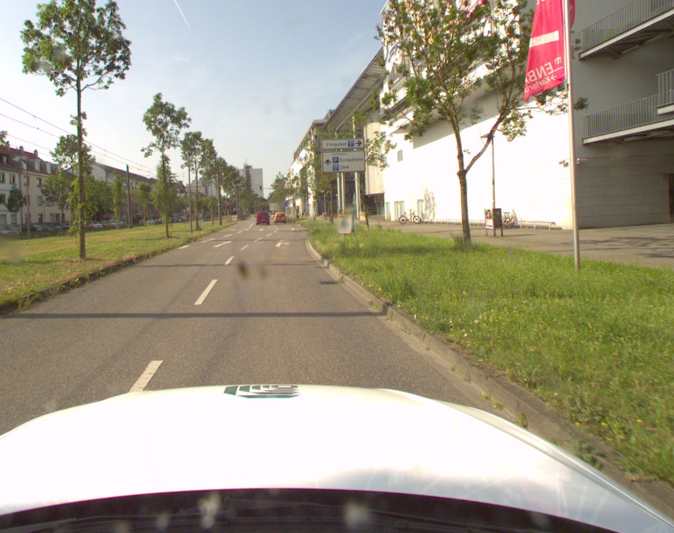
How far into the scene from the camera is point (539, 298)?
6.57 m

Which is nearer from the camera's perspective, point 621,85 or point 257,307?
point 257,307

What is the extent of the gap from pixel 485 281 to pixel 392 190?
45281 millimetres

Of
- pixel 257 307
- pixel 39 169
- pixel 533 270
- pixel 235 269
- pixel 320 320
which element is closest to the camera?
pixel 320 320

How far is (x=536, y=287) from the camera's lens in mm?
8004

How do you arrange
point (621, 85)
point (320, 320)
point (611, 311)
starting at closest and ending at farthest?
point (611, 311) → point (320, 320) → point (621, 85)

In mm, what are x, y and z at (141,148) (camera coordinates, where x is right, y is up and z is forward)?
(-11549, 6754, 24465)

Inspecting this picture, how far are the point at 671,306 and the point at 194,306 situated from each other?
6.48 m

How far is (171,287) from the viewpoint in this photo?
9.40 m

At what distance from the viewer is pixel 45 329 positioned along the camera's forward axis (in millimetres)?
5682

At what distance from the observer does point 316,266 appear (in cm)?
1328

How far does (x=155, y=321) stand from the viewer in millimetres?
6357

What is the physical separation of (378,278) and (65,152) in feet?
123

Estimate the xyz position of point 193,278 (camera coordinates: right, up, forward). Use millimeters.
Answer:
(-3537, -310, 10649)

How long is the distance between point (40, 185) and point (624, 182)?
7795 centimetres

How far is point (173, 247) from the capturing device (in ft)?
65.4

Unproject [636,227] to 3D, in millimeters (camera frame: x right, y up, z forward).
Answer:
(12979, 1913, 23136)

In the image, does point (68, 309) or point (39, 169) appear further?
point (39, 169)

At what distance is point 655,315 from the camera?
579cm

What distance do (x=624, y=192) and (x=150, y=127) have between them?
953 inches

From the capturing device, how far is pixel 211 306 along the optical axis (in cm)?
741

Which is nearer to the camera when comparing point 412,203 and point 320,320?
point 320,320

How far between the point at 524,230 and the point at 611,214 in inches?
148
